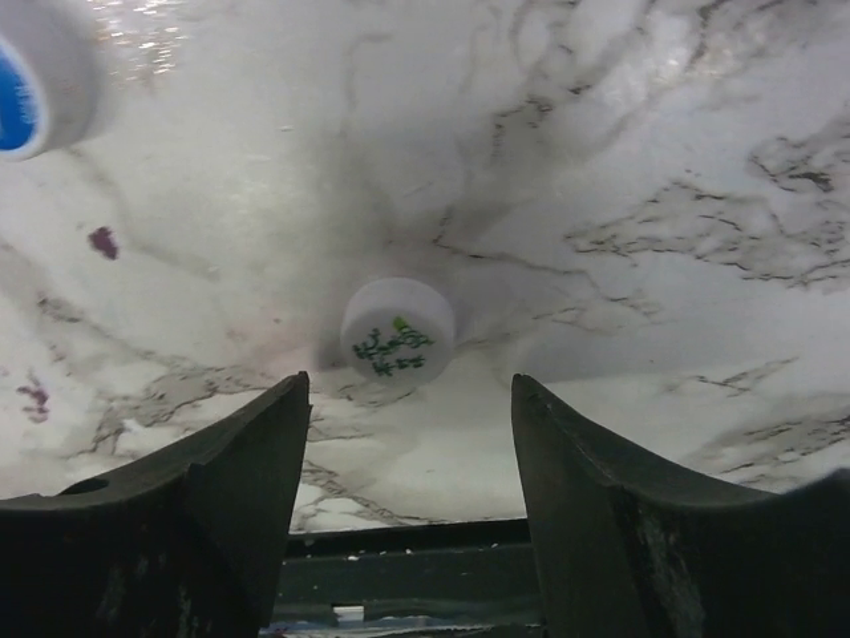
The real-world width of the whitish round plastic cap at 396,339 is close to 2.9 centimeters.
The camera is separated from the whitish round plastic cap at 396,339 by 13.4 centimeters.
